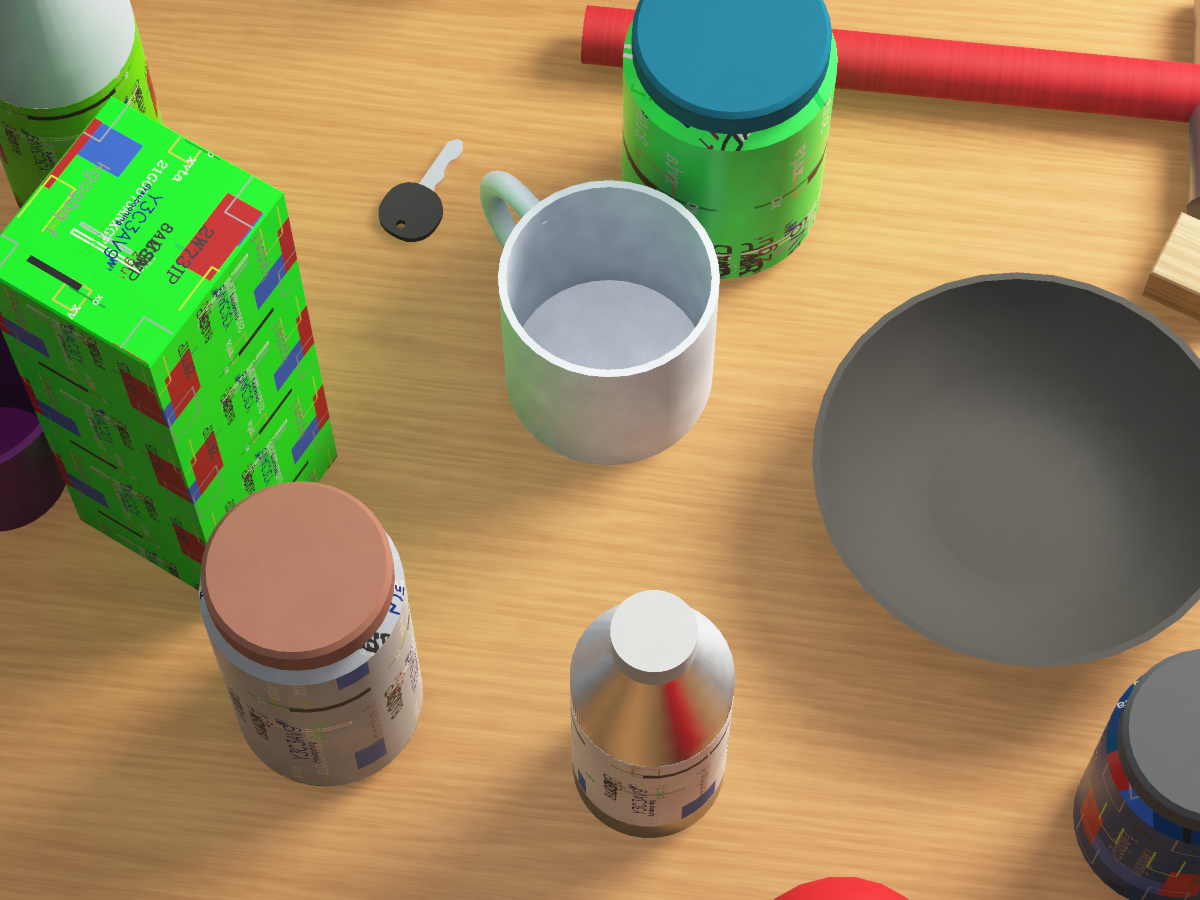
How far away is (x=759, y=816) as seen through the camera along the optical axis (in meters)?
1.131

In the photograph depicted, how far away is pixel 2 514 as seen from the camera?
1158 millimetres

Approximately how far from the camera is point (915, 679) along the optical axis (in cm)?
115.4

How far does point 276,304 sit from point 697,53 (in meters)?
0.196

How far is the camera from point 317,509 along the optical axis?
3.386 ft

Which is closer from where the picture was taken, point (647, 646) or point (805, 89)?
point (647, 646)

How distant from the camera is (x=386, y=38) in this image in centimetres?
127.5

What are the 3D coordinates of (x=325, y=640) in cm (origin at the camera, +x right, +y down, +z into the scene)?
(-9.4, 6.5, 101.2)

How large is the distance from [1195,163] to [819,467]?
220 millimetres

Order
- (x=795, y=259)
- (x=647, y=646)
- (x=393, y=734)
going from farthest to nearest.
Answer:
(x=795, y=259) > (x=393, y=734) > (x=647, y=646)

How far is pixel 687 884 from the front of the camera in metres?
1.120

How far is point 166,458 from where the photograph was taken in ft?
3.422

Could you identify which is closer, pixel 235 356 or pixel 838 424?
pixel 235 356

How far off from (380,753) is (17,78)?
0.287 m

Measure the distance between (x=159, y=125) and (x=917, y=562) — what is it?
1.165 ft

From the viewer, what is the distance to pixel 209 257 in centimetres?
98.4

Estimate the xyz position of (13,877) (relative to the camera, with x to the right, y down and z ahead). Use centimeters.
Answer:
(-22.3, 16.3, 112.2)
